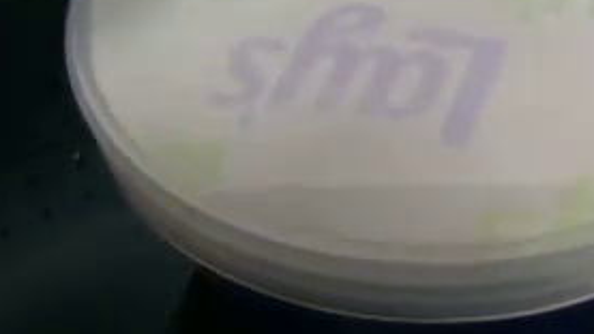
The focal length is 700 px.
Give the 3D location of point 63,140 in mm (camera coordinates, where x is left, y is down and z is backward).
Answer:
(122, -13, -376)

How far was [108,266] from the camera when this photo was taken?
376 mm

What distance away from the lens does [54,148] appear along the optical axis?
0.375 metres

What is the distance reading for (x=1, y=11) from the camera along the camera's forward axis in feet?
1.069

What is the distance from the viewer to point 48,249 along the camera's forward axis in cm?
38.7

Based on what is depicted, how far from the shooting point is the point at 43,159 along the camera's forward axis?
374 mm

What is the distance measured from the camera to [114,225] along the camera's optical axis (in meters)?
0.398

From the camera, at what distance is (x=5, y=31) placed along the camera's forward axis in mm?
331

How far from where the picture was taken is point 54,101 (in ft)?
1.190

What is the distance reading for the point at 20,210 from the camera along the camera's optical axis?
37.7 centimetres
